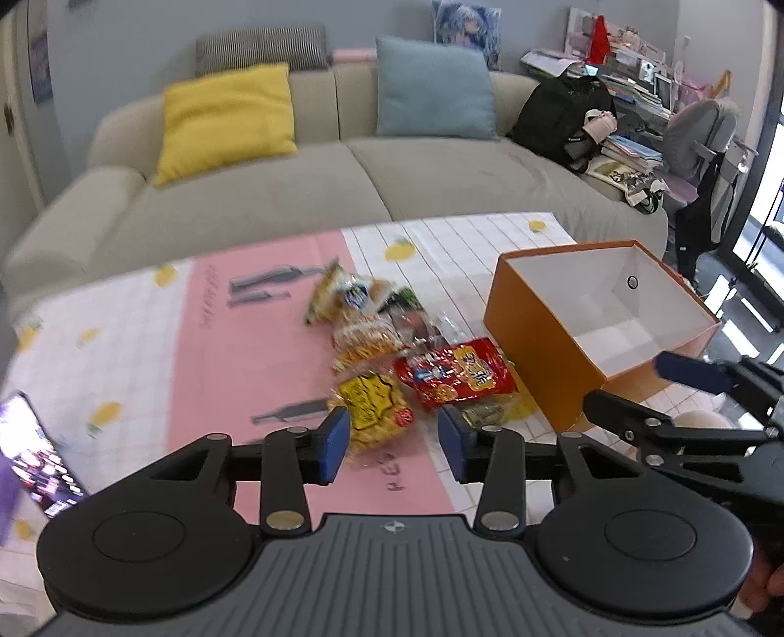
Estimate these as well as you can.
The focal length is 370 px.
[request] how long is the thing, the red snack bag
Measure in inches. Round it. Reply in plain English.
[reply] Best guess, 5 inches.
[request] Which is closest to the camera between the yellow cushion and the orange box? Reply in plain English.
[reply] That would be the orange box.
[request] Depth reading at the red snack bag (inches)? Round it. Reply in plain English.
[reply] The red snack bag sits about 16 inches away.
